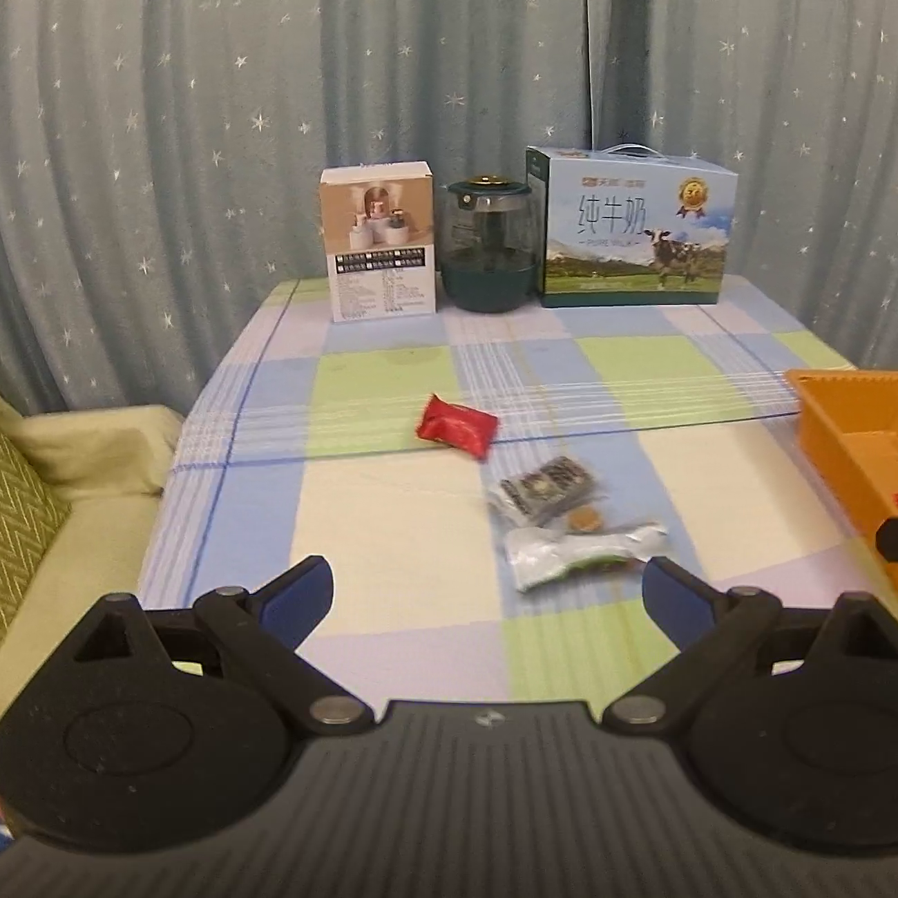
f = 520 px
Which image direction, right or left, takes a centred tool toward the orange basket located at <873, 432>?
right
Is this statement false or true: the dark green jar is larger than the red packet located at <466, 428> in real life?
true
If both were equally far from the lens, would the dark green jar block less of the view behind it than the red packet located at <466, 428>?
no
